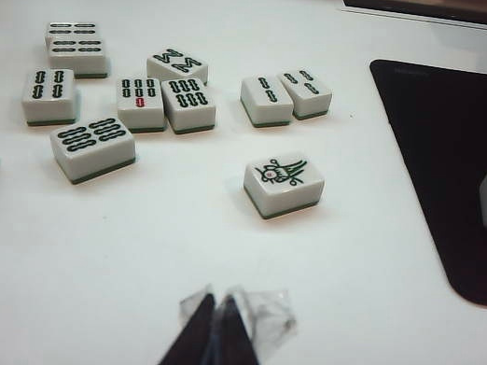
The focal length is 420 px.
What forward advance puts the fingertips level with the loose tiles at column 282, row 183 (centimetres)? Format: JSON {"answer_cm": 15.6}
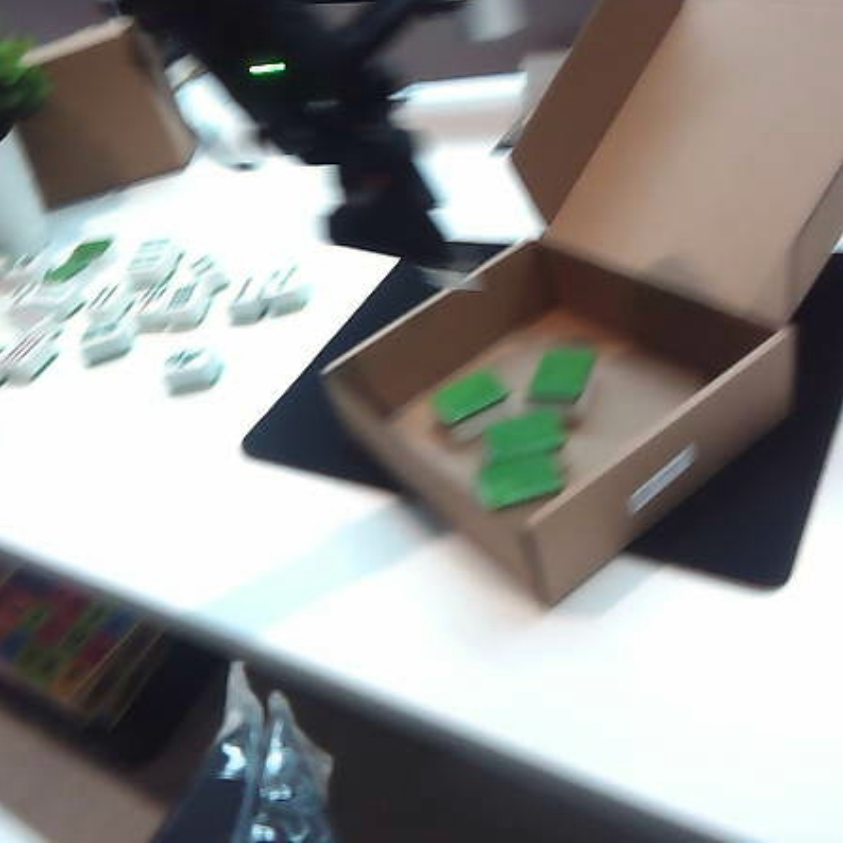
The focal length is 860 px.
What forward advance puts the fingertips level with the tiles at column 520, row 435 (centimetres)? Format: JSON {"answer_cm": 35.5}
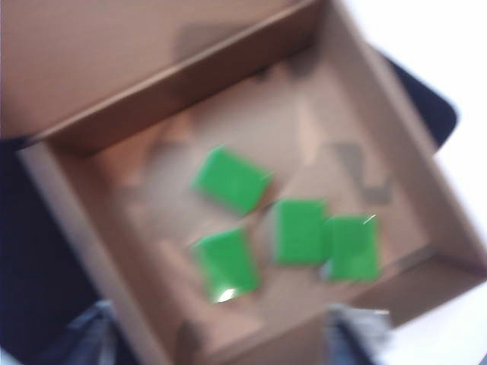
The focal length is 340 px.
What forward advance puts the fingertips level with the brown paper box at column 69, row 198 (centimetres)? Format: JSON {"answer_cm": 10.1}
